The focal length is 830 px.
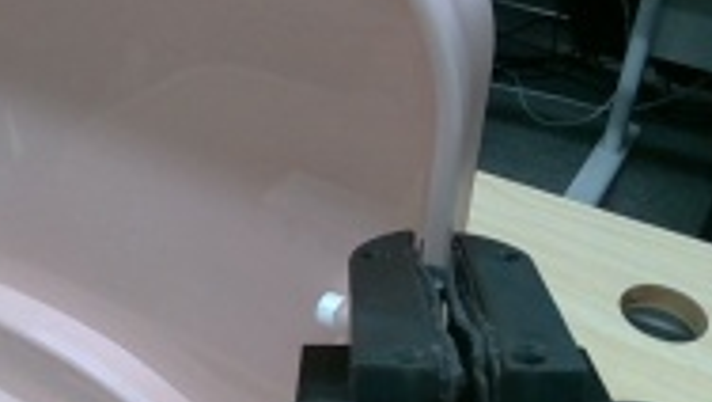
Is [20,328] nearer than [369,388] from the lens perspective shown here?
No

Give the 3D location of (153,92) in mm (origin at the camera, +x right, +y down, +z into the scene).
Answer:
(-40, -21, 164)

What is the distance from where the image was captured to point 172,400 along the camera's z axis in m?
0.207

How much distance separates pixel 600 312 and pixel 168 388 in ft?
1.035

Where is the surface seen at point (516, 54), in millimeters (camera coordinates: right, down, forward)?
(436, -392, 2247)

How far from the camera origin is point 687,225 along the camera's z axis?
1.636 meters

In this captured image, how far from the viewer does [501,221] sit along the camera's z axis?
1.744 feet

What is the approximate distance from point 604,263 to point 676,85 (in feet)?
5.021

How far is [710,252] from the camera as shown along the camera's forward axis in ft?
1.693

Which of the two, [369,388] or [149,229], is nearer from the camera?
[369,388]

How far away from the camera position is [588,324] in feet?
1.488

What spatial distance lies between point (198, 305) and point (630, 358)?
31.2cm

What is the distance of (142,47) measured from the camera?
0.158 metres

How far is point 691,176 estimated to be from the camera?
70.32 inches

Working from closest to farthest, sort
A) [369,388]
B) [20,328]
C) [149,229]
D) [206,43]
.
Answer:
[369,388]
[206,43]
[149,229]
[20,328]

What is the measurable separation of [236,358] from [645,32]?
1.598 meters

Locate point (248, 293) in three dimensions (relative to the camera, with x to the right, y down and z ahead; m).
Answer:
(-0.023, 0.020, 0.178)

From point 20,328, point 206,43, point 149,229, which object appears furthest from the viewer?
point 20,328

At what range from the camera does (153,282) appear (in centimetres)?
19.4

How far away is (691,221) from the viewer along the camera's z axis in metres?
1.646

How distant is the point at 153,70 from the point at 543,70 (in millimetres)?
2128

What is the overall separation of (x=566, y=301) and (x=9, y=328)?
0.328 metres
